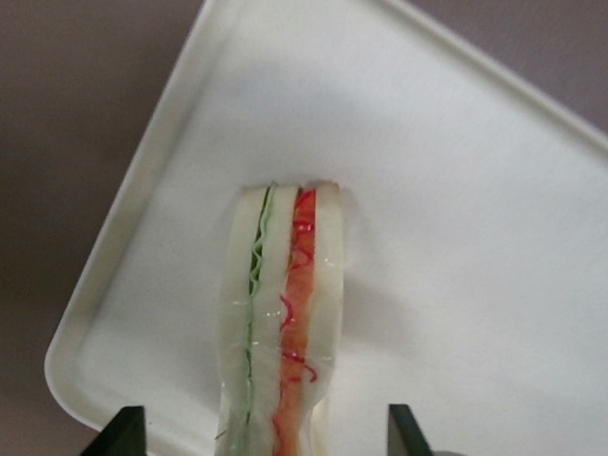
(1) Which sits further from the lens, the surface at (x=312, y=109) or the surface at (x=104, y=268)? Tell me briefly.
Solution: I think the surface at (x=104, y=268).
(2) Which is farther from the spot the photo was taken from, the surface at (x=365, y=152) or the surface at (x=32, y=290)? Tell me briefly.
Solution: the surface at (x=32, y=290)
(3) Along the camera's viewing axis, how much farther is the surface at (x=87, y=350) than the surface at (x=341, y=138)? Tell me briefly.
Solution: Looks like 1.7 inches.
